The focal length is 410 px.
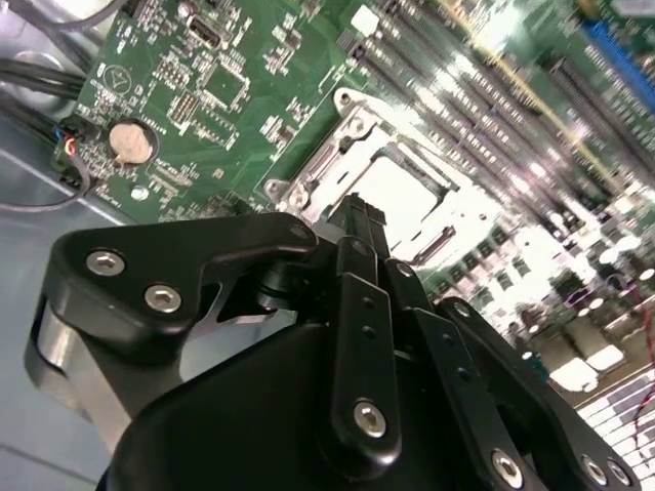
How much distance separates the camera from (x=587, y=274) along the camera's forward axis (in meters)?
0.228

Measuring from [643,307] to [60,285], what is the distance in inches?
10.59

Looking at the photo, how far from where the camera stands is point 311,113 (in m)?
0.186

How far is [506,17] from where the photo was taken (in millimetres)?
164

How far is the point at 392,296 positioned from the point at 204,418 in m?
0.065

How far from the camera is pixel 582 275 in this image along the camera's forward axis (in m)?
0.228

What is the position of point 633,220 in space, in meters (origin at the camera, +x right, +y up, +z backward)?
(0.160, 0.013, -0.210)

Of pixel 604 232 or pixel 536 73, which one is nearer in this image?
pixel 536 73

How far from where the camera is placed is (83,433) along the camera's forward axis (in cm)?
13.4

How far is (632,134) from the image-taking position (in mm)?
183

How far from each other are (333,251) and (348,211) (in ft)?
0.123

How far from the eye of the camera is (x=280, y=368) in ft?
0.251

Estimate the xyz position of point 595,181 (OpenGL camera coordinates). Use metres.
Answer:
(0.130, 0.031, -0.195)

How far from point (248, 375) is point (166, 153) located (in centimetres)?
15.6

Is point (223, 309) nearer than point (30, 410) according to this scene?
Yes

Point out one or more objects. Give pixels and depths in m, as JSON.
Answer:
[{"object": "bright cpu", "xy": [400, 189], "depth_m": 0.196}]

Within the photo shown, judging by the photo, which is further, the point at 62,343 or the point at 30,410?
the point at 30,410

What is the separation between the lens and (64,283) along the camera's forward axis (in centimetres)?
6.9
